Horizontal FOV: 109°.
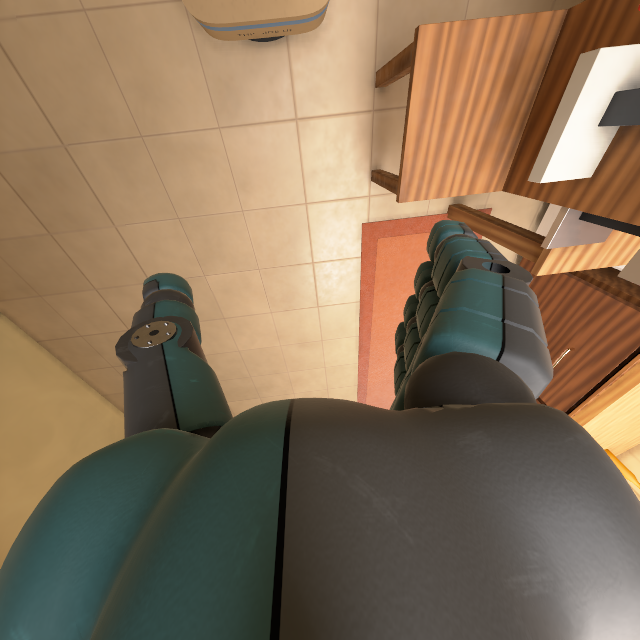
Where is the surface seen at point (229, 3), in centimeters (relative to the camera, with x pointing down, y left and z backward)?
(-101.3, 29.0, -72.8)

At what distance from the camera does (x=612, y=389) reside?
1.137 m

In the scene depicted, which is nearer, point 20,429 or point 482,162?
point 482,162

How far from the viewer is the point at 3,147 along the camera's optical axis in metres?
1.034

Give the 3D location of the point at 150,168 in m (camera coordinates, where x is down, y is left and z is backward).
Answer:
(-0.750, 0.840, -1.128)

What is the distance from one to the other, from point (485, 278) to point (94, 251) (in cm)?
192.2

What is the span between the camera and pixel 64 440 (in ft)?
5.936

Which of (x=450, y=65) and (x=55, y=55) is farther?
(x=55, y=55)

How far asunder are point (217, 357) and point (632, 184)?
2271 mm

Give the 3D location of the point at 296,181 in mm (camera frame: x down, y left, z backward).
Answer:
(-740, 126, -1217)

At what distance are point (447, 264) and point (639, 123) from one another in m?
0.811

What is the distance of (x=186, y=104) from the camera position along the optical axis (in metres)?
1.000

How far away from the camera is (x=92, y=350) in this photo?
1809 millimetres

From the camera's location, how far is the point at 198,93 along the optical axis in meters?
0.983

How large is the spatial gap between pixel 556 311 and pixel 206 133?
84.04 inches

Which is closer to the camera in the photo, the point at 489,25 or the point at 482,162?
the point at 489,25

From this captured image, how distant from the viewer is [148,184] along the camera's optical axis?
1168mm

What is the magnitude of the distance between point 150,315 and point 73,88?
156.8 cm

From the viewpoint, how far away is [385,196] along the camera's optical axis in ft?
4.269

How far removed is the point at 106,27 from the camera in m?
0.855

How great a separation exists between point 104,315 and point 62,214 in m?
0.687

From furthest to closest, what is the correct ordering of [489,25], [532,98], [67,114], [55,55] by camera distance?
[67,114] → [55,55] → [532,98] → [489,25]

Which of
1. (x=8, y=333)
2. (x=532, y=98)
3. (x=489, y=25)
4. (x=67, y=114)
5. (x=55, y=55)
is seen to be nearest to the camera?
(x=489, y=25)
